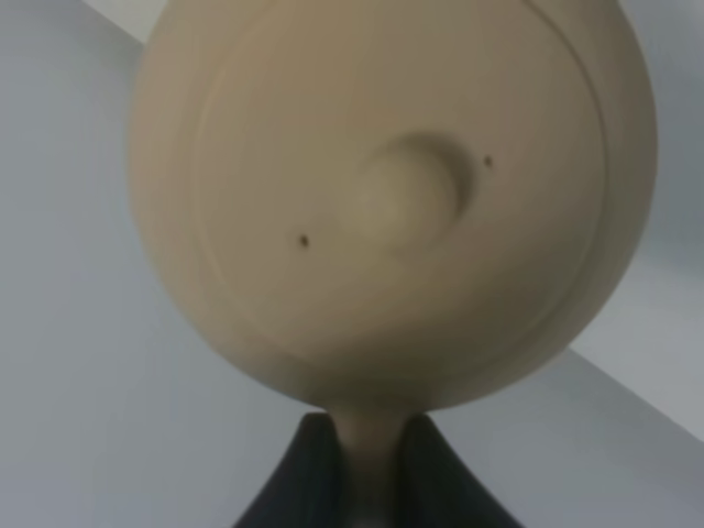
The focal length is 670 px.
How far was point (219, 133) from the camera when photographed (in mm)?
97

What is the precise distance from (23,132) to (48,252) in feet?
0.233

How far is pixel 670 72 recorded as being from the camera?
192 mm

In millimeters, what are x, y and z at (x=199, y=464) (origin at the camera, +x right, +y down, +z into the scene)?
(-87, 108, 369)

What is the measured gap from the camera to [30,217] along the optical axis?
0.376m

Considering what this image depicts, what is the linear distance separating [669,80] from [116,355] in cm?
30.3

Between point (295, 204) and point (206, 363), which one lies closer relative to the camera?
point (295, 204)

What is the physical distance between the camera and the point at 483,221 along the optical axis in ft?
0.326

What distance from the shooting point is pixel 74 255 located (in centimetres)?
37.5

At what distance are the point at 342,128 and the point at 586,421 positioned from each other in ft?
1.039

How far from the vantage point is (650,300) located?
10.88 inches

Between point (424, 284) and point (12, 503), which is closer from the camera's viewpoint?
point (424, 284)

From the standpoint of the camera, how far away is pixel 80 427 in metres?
0.366

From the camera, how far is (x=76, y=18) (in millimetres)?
398

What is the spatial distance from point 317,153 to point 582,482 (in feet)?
1.065

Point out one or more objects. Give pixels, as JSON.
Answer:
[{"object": "brown teapot", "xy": [385, 197]}]

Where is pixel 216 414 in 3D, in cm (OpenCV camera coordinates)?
(-7.9, 8.1, 37.4)
